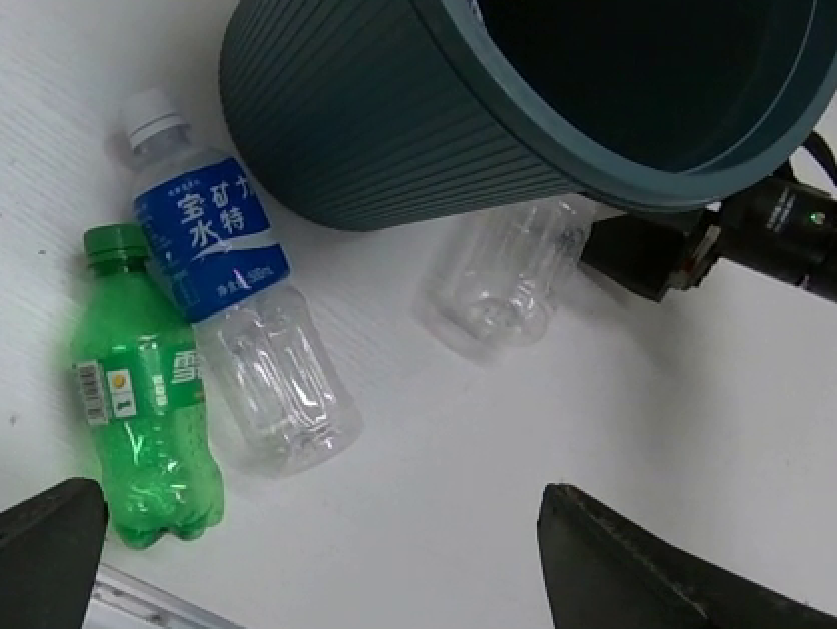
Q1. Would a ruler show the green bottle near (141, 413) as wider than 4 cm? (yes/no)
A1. yes

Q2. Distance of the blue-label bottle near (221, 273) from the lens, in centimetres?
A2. 39.0 cm

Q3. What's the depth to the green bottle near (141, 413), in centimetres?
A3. 37.7 cm

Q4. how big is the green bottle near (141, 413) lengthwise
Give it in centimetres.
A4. 15.5 cm

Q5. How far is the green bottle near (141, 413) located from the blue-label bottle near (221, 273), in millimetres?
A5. 79 mm

